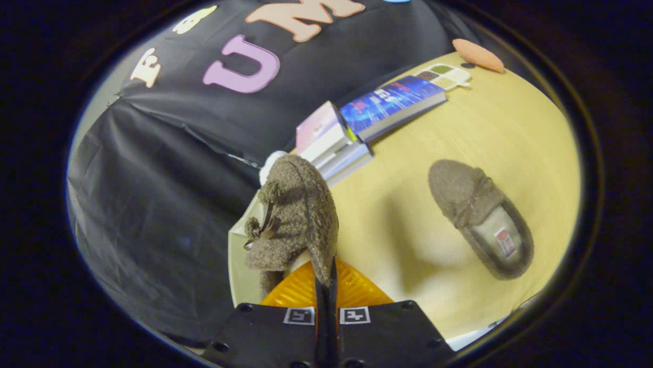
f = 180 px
**Range to the pale wooden tabletop at 463,155?**
Around 24.7 centimetres

**Say which is more distant from the camera: the surface at 387,151 or the surface at 267,320.**
The surface at 387,151

**From this vantage point, how far off is the surface at 460,213?**
Around 17.0 centimetres

**Is the surface at 436,250 further back in the scene than the surface at 213,200? Reply YES or NO.**
NO

**What depth would a depth sensor at the camera report for the surface at 367,96?**
Around 44.4 centimetres

**What is the depth value of the surface at 378,196?**
Around 34.5 centimetres

**Tell me the distance between the surface at 378,196 and the surface at 213,200.**
Around 73.5 centimetres

